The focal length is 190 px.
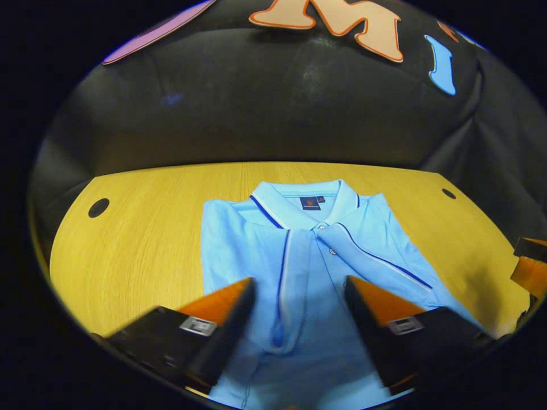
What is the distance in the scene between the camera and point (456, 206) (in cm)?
28.9

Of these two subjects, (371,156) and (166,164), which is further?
(371,156)

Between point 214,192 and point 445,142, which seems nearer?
point 214,192

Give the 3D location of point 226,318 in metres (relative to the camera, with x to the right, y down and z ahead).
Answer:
(-0.030, 0.072, 0.083)

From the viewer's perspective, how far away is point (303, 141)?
0.33m

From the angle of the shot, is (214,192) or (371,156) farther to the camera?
(371,156)

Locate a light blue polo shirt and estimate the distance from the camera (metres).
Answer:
[254,239], 0.194 metres

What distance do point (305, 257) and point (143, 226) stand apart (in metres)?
0.21

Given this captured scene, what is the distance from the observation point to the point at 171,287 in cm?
14.3

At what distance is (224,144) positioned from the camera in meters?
0.31

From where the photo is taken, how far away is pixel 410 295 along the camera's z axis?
0.12 m

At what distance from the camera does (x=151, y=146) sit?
271 millimetres

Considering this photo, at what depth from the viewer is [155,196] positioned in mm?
253

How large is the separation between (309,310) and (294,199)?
167mm

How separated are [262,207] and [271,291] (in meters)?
0.12

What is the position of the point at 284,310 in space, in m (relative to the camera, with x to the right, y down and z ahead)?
(0.005, 0.100, 0.128)

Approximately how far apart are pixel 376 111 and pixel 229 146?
0.977 feet

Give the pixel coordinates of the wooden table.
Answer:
[135, 245]

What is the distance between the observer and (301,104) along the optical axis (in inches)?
10.50
